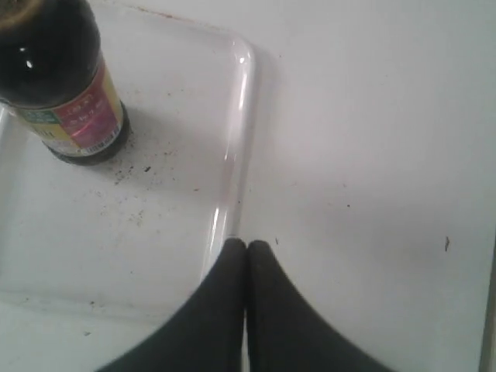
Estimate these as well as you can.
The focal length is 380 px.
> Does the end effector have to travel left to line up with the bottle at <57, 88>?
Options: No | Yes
Yes
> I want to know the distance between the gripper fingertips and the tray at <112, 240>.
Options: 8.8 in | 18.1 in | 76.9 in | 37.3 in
8.8 in
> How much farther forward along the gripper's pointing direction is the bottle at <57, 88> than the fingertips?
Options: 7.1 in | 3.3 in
3.3 in
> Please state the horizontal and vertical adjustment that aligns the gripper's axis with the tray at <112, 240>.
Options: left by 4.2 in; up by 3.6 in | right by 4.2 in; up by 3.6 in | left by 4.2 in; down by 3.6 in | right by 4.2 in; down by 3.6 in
left by 4.2 in; down by 3.6 in
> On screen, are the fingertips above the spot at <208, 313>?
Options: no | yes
yes
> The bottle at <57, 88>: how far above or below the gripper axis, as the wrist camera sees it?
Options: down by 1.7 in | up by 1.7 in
up by 1.7 in
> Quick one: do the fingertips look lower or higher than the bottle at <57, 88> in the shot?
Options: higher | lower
lower
